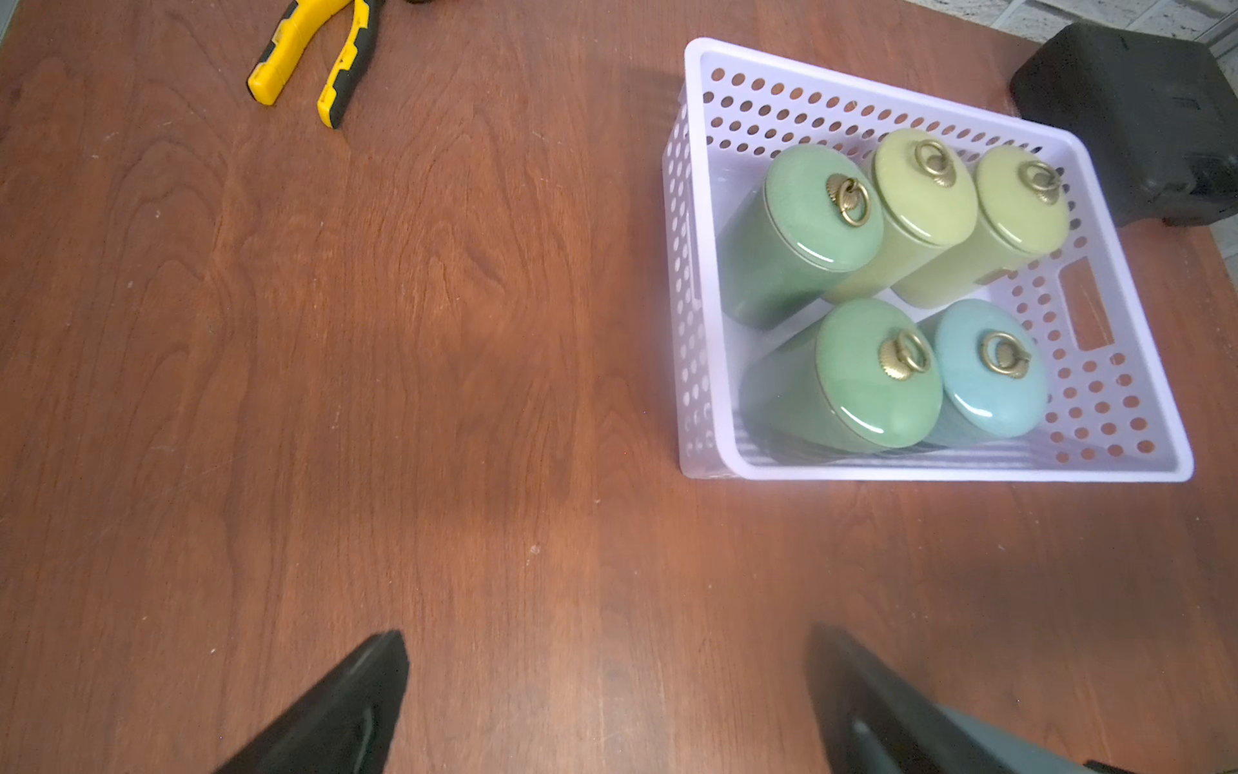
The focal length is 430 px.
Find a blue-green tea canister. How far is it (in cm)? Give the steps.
Pixel: (995, 377)
Endpoints: (983, 300), (985, 441)
Span in pixels = √((985 − 983)² + (441 − 300)²) = 141 px
True span ≈ 7.8 cm
Depth = focal length × true span / span in pixels = 430 × 7.8 / 141 = 23.8 cm
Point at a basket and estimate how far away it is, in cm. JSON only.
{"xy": [763, 103], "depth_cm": 31.4}
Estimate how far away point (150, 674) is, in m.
0.200
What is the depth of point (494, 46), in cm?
33.2
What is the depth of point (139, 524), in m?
0.212
